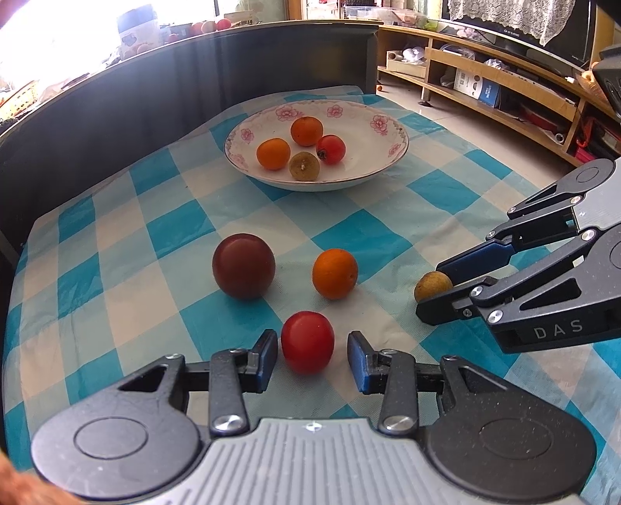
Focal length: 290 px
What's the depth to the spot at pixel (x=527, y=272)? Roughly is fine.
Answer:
102 mm
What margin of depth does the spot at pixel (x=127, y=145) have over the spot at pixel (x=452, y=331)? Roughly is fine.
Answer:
112 mm
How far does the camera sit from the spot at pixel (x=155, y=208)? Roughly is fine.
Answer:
258 mm
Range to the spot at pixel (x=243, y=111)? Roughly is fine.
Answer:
336 mm
